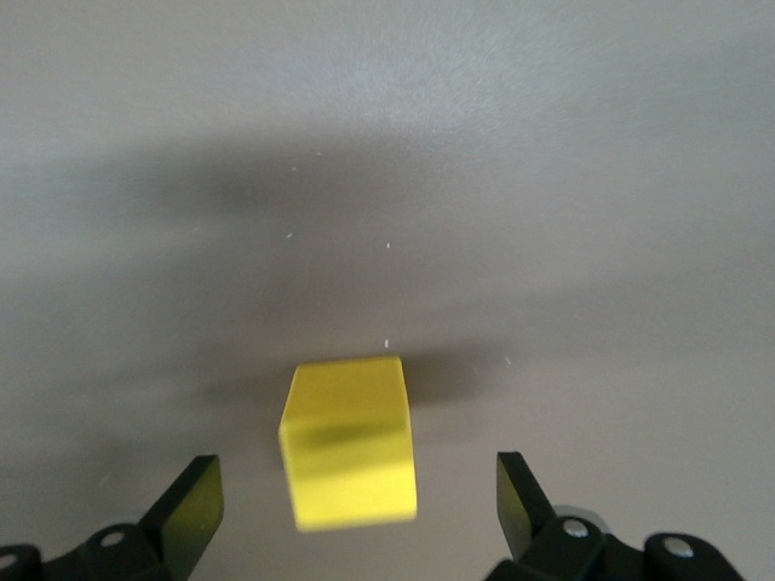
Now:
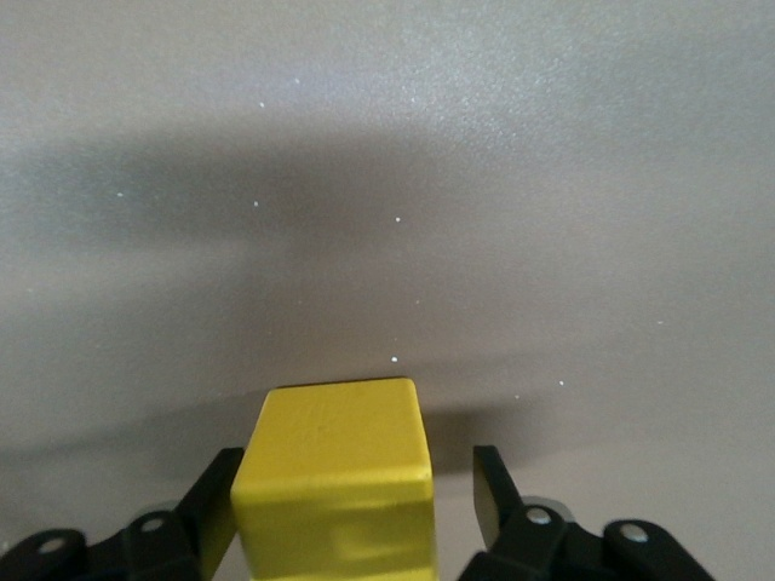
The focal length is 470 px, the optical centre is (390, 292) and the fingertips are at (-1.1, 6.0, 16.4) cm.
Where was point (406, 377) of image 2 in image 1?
[394, 354]
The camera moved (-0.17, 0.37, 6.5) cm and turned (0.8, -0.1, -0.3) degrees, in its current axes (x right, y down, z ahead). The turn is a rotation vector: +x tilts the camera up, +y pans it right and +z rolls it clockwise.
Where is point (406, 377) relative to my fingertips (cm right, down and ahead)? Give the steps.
Same point in image 1: (394, 354)
Lens distortion: small
Corrected for the turn = (394, 354) rotated by (-0.8, 0.1, 0.3) degrees = (394, 361)
Shift in y = 361 - 377 = -16 px
Pixels from centre = 361 - 292 = 69 px
Depth = (focal length × move down - pixels from centre × move ahead) / shift = (470 × 0.37 - 69 × 6.5) / (-16) = (173.9 - 448.5) / (-16) = -274.6 / (-16) = 17.2 cm
Right of the camera = (x - centre x) × depth / focal length = (406 - 390) × 17.2 / 470 = 0.6 cm
Down from the camera = (y - centre y) × depth / focal length = (377 - 292) × 17.2 / 470 = 3.1 cm
Offset = (right, down, depth) - fingertips = (0.6, 3.1, 17.2) - (-1.1, 6.0, 16.4) = (1.7, -2.9, 0.8) cm
Would the fingertips close on that exact spot? no
